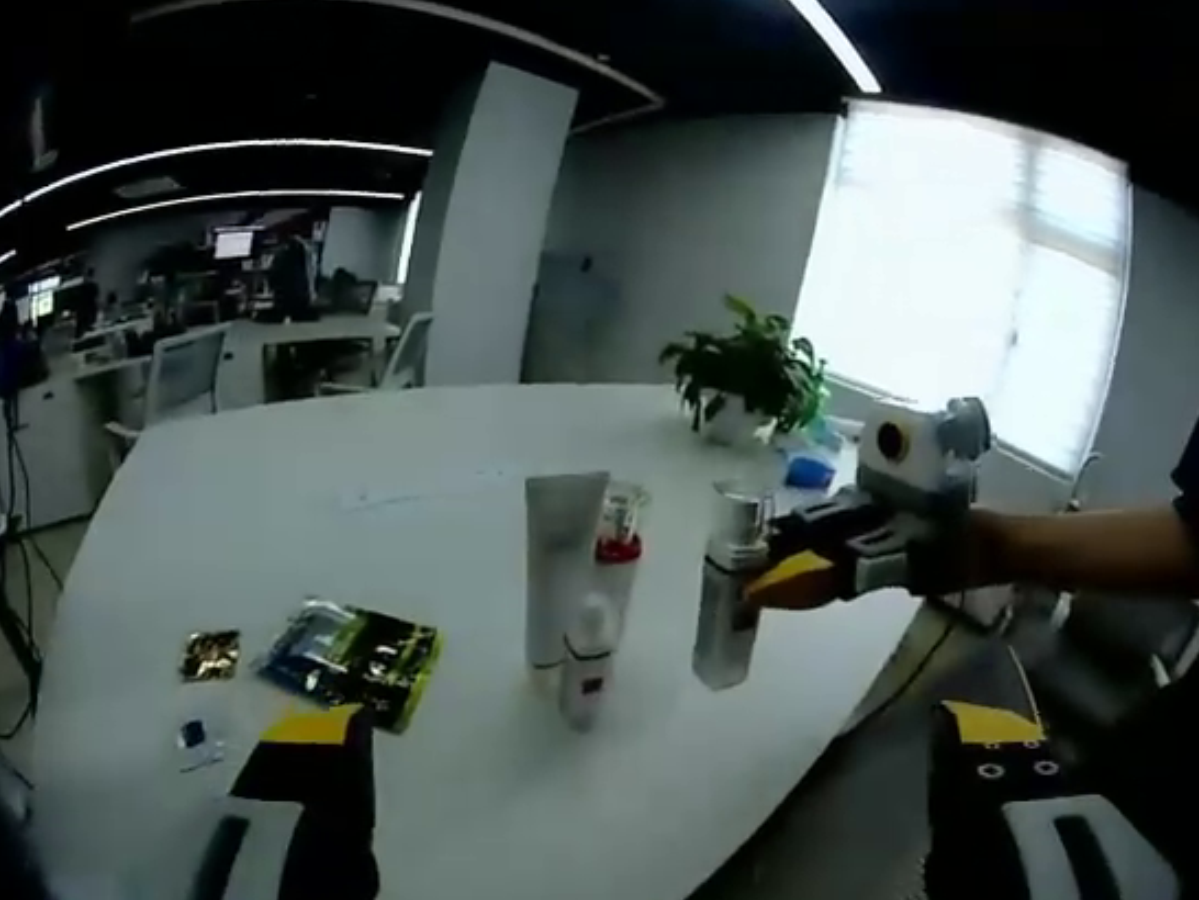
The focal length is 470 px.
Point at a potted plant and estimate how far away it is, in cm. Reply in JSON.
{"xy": [745, 380], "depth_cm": 102.5}
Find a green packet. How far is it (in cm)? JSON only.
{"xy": [341, 655], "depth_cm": 31.1}
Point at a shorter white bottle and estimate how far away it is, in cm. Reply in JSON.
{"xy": [589, 639], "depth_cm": 28.5}
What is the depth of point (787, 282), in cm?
238.6
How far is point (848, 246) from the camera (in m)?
2.116
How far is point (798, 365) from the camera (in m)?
1.069
